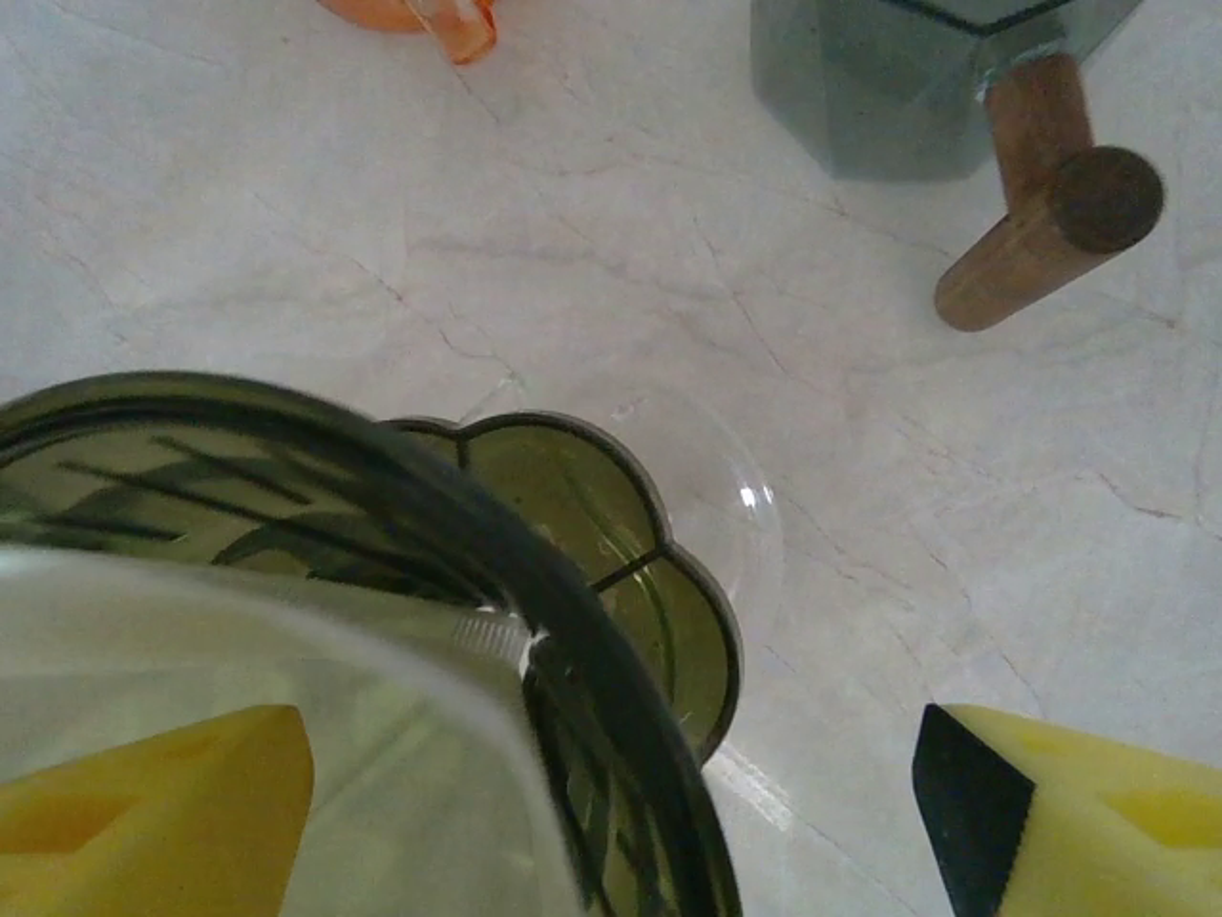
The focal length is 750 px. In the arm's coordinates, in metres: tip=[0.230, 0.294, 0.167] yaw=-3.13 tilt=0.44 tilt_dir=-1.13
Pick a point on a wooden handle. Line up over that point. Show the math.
Wooden handle: pixel (1041, 218)
Going straight down, the gripper lands at: (652, 656)
Offset right in the picture ≈ 0.068 m
Offset up in the picture ≈ 0.075 m
Picture right, in the arm's axes = (cos(yaw), sin(yaw)) = (cos(-3.13), sin(-3.13)) = (-1.000, -0.012)
Picture up, in the arm's axes = (-sin(yaw), cos(yaw)) = (0.012, -1.000)
Move = offset right × picture right + offset up × picture up = 0.068 × (-1.000, -0.012) + 0.075 × (0.012, -1.000) = (-0.067, -0.076) m
Target = tip + move = (0.230, 0.294) + (-0.067, -0.076) = (0.163, 0.218) m
Distance to move = √((-0.067)² + (-0.076)²) = 0.101 m
Lined up before the move (within 0.02 m)? 0.101 ≥ 0.02, so no
